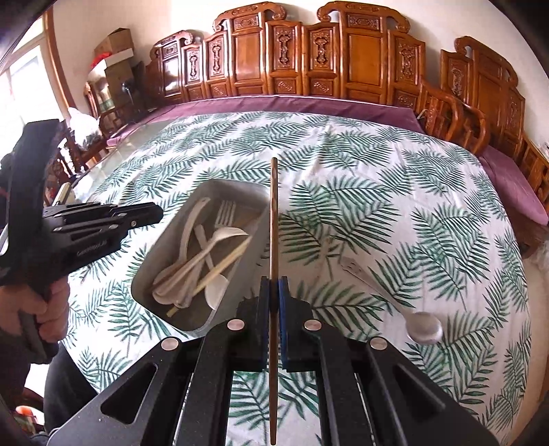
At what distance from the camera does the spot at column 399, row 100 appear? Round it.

Around 84 cm

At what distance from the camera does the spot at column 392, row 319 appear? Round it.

Around 20 cm

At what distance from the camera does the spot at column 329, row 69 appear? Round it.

Around 89 cm

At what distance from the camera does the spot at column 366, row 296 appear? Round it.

Around 23 cm

